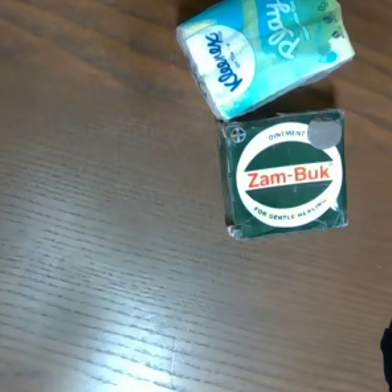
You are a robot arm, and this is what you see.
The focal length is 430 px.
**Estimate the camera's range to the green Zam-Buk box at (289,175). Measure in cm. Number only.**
22.7

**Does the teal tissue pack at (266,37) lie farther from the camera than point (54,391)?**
no

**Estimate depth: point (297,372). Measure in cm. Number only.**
28.1

